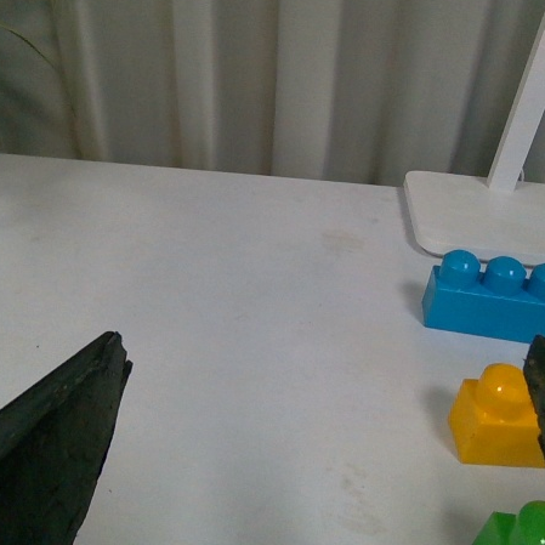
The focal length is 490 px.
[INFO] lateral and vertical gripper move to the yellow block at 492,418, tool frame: Right by 0.10 metres / down by 0.13 metres
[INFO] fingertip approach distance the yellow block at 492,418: 0.10 metres
